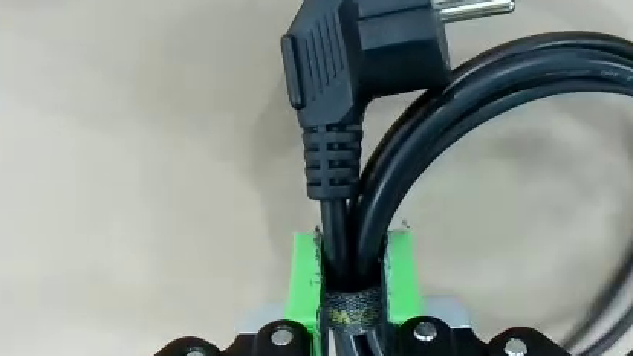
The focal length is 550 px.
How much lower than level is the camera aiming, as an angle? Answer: 72°
